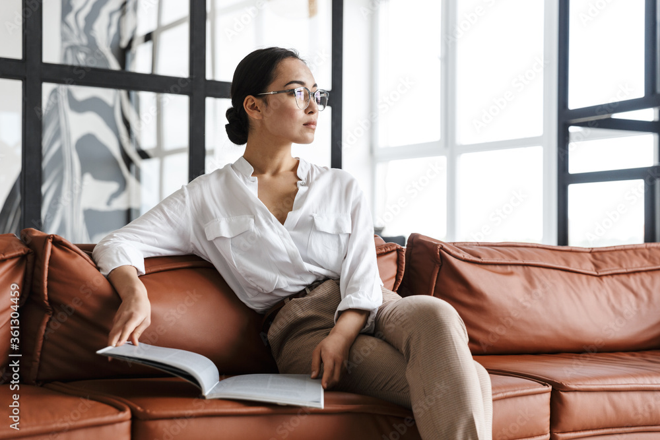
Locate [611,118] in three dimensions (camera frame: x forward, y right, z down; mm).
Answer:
(4027, 1906, -688)

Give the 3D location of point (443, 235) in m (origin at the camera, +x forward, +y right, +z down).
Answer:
(6.61, 1.26, 0.18)

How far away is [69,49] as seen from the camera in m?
3.82

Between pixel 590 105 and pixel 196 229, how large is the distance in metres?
3.50

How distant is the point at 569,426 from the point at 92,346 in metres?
1.27

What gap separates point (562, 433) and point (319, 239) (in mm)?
838

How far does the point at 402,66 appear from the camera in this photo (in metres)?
7.17

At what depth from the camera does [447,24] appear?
21.3 feet

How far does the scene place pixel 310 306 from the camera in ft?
5.16

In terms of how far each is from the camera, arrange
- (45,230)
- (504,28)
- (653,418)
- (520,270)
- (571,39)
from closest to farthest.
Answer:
(653,418) < (520,270) < (45,230) < (571,39) < (504,28)

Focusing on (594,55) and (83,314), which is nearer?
(83,314)

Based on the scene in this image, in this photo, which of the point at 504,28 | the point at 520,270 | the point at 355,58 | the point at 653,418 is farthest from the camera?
the point at 355,58

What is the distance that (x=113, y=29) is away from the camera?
3.99 meters

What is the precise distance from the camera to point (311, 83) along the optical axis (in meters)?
1.77

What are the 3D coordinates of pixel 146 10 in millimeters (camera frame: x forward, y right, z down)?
(4109, -1266, -1446)

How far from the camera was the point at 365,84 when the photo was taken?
742 cm

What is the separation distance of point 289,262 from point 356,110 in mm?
5957

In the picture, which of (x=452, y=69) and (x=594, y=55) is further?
(x=452, y=69)

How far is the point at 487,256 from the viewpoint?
2.11 meters

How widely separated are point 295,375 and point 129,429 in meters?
0.41

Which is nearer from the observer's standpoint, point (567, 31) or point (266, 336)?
point (266, 336)

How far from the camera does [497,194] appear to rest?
597 cm

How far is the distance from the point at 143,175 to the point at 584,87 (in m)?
3.27
